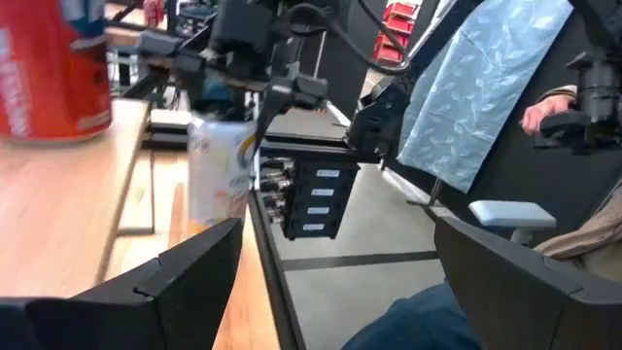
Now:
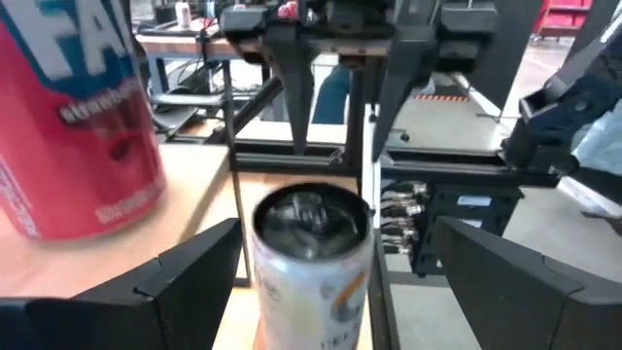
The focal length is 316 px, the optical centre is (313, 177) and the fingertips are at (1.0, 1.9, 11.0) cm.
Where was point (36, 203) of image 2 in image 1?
[38, 104]
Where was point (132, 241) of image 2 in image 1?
[93, 152]
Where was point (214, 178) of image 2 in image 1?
[141, 125]
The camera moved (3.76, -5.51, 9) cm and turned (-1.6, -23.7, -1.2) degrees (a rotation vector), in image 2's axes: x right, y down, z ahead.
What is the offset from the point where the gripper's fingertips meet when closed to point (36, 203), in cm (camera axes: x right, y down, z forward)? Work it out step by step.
In image 1: (38, 104)
Lens distortion: small
With the camera's turn undone = (38, 104) rotated by (1.6, 23.7, 1.2) degrees = (215, 108)
Parallax in x = 215 - 36 = 179 px
Pixels from centre = 215 - 313 = -98 px
Depth = (focal length × move right - pixels from centre × move ahead) / parallax = (316 × 3.76 - (-98) × 9) / 179 = (1188.16 - (-882)) / 179 = 2070.16 / 179 = 11.6 cm
Right of the camera = (x - centre x) × depth / focal length = (36 - 313) × 11.6 / 316 = -10.2 cm
Down from the camera = (y - centre y) × depth / focal length = (203 - 177) × 11.6 / 316 = 1.0 cm
From the fingertips = (right, down, depth) - fingertips = (-10.2, 1.0, 11.6) - (1.0, 1.9, 11.0) = (-11.2, -0.9, 0.6) cm
If I closed now, would that point be between the fingertips? no
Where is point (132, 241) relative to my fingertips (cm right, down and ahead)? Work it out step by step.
In image 1: (93, 152)
Lens distortion: small
With the camera's turn undone = (93, 152) rotated by (1.6, 23.7, 1.2) degrees = (251, 145)
Parallax in x = 251 - 132 = 119 px
Pixels from centre = 251 - 313 = -62 px
Depth = (focal length × move right - pixels from centre × move ahead) / parallax = (316 × 3.76 - (-62) × 9) / 119 = (1188.16 - (-558)) / 119 = 1746.16 / 119 = 14.7 cm
Right of the camera = (x - centre x) × depth / focal length = (132 - 313) × 14.7 / 316 = -8.4 cm
Down from the camera = (y - centre y) × depth / focal length = (241 - 177) × 14.7 / 316 = 3.0 cm
From the fingertips = (right, down, depth) - fingertips = (-8.4, 3.0, 14.7) - (1.0, 1.9, 11.0) = (-9.4, 1.1, 3.7) cm
If I closed now, would that point be between the fingertips? no
